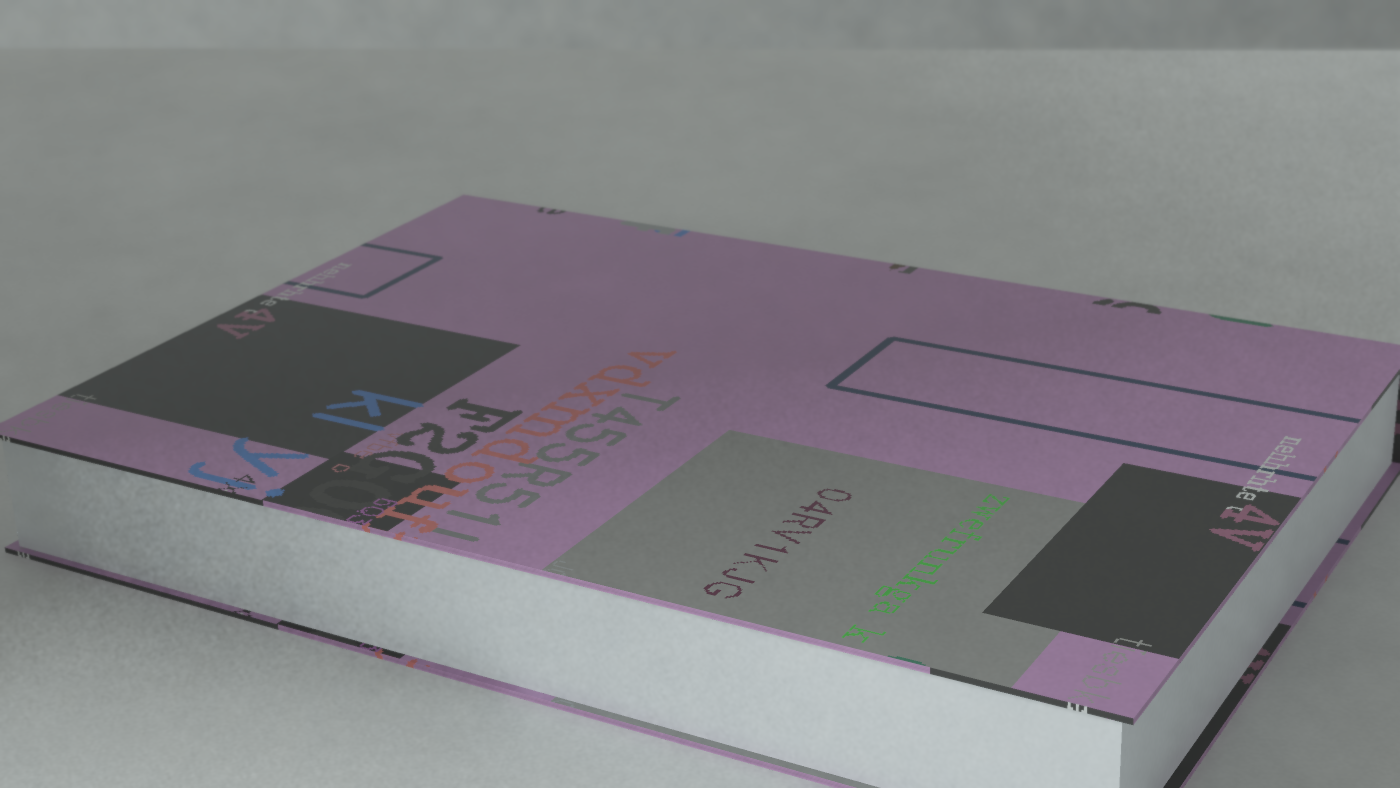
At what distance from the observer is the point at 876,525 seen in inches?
13.37

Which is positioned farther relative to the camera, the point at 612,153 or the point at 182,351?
the point at 612,153

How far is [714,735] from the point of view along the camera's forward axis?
0.327 m

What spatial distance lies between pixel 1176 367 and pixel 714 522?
95 millimetres

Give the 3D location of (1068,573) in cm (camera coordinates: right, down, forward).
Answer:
(5.2, 2.5, 32.4)

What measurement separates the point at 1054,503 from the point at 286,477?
0.119 meters

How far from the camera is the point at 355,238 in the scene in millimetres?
536

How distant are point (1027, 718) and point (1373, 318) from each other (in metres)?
0.203

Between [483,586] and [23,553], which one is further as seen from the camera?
[23,553]

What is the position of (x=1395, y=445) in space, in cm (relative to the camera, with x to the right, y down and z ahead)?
(12.1, 0.9, 40.2)

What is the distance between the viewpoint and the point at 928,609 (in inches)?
12.42

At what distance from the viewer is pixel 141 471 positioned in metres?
0.367

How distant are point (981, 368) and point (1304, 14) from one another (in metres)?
3.366

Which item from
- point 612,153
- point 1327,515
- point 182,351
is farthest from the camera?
point 612,153

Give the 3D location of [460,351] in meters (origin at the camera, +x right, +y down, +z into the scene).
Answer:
(-0.042, -0.008, 0.408)

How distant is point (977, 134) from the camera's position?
0.595 metres

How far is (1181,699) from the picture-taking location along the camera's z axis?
313 mm

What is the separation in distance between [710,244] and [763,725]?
0.154 m

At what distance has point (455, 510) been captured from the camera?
34.9 cm

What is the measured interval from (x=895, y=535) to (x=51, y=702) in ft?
0.422

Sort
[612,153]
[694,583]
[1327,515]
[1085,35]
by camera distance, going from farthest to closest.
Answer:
[1085,35] > [612,153] > [1327,515] > [694,583]

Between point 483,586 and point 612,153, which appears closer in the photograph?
point 483,586

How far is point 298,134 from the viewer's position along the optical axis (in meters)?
0.615
